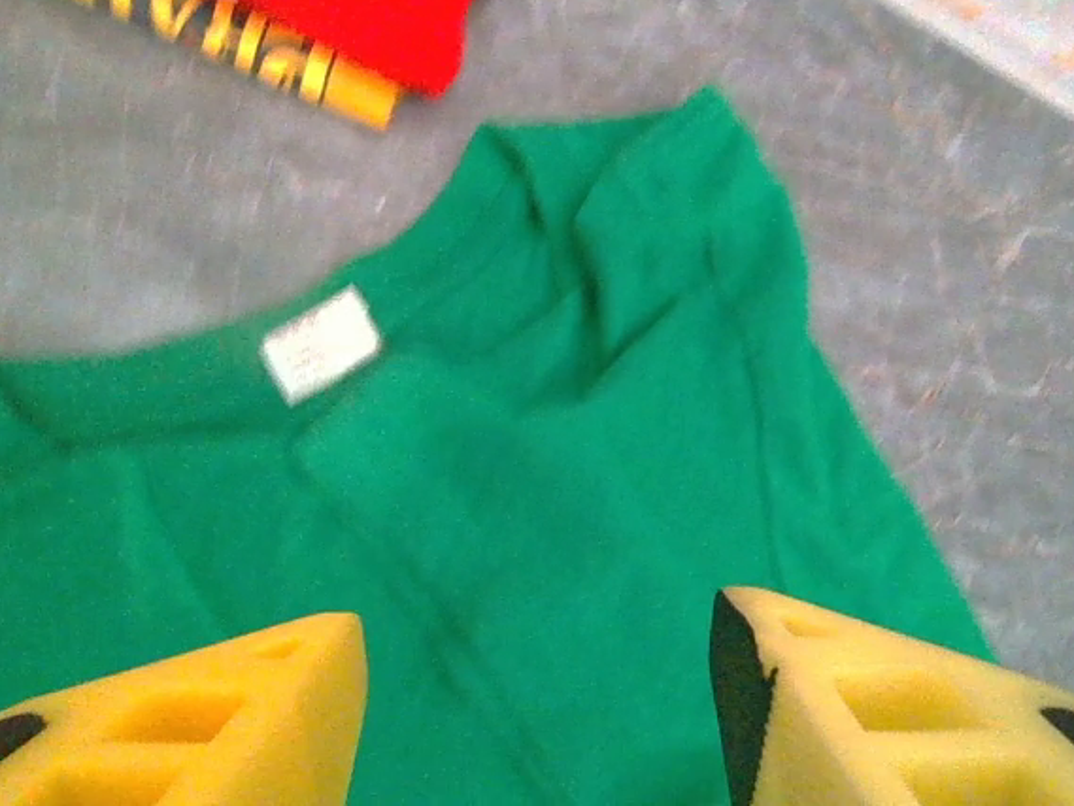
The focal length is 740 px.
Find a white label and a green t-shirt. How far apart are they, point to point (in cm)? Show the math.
White label: pixel (329, 342), depth ≈ 22.2 cm
Green t-shirt: pixel (597, 429), depth ≈ 24.2 cm
Offset in the image plane ≈ 8.7 cm
Depth offset = 24.2 − 22.2 = 2.0 cm
Total distance = √(offset in the image plane² + depth offset²) = √(8.7² + 2.0²) = 8.9 cm
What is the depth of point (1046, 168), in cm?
33.0
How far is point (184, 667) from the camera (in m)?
0.074
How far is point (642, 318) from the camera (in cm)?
24.8
